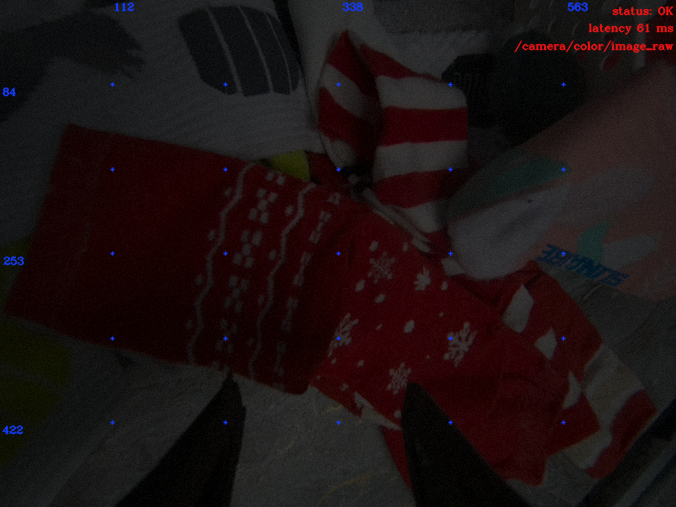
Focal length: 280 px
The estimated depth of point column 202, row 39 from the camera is 4.6 inches.
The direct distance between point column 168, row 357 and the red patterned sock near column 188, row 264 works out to 1.4 inches.
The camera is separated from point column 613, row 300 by 9.2 inches.
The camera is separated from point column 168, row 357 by 4.4 inches.
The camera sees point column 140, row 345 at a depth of 4.3 inches.
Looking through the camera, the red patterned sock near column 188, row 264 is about 4.3 inches away.
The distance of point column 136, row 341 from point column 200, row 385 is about 2.5 inches.
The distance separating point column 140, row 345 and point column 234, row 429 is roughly 2.1 inches.
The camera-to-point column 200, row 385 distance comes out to 6.3 inches.
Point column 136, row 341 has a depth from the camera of 4.3 inches.
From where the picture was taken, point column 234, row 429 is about 3.5 inches away.
